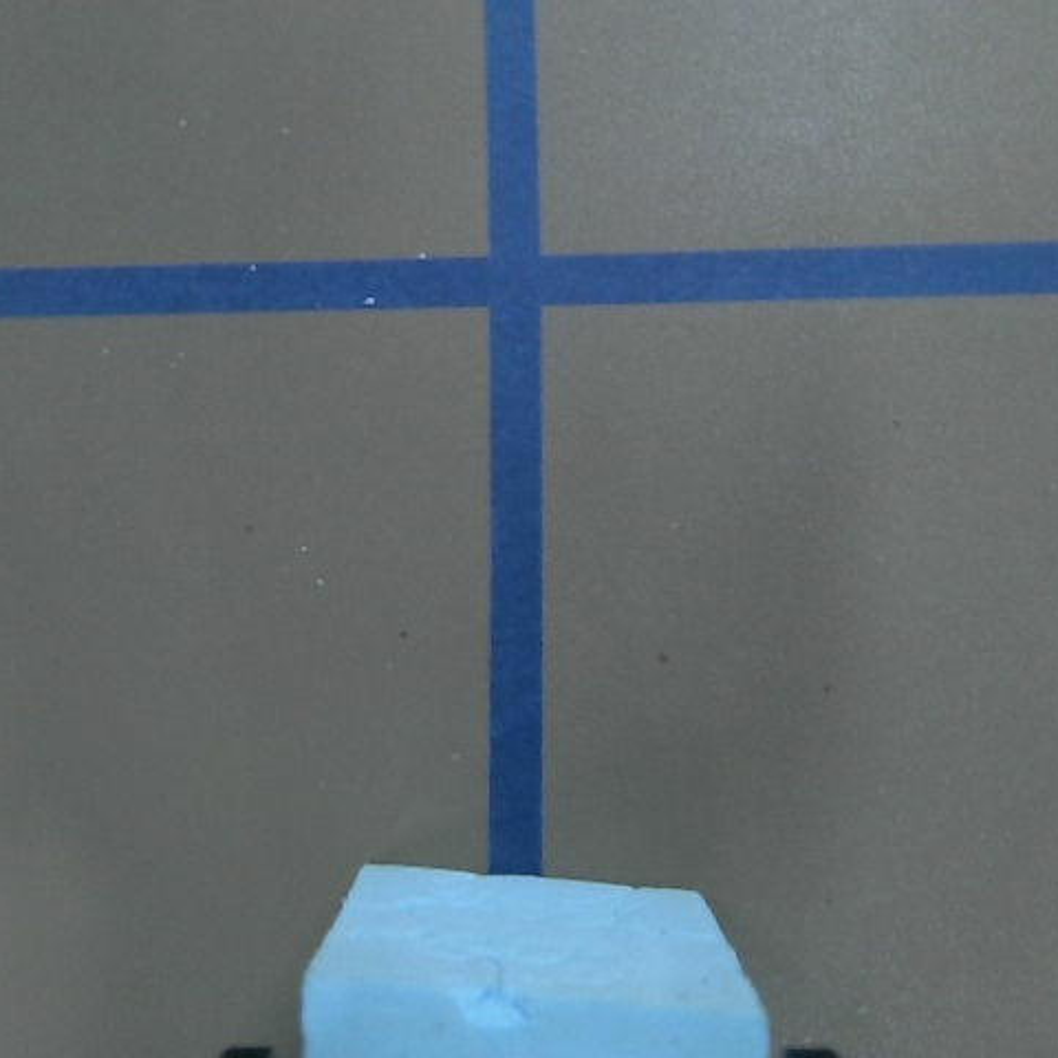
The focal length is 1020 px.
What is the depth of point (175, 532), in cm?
20.2
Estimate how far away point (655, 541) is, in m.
0.197
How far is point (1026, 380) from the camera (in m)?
0.194
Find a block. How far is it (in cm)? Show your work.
Location: (441, 964)
Edges: (311, 962), (737, 962)
Apparent size = 737 - 311 = 426 px
Real size: about 6.7 cm
Distance = focal length * real size / apparent size = 1020 * 6.7 / 426 = 16.0 cm
